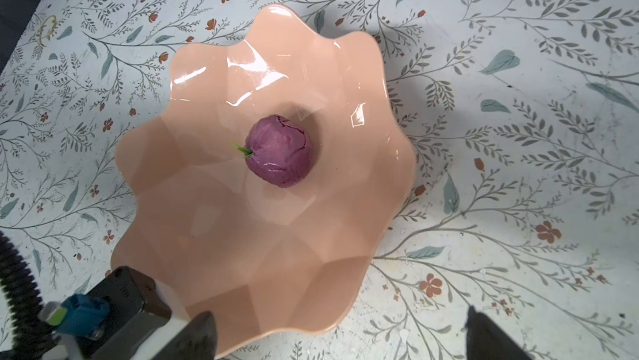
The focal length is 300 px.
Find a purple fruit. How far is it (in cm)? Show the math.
Location: (279, 157)
Edges: (252, 126), (304, 177)
Size in the image = √((304 - 252)² + (177 - 126)²) = 73 px
Actual size ≈ 5.6 cm
Distance = focal length × actual size / size in the image = 300 × 5.6 / 73 = 23.0 cm
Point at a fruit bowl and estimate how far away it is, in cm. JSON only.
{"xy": [262, 253], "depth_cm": 25.3}
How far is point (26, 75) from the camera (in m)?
0.456
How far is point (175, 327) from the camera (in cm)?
15.8
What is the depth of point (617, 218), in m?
0.203
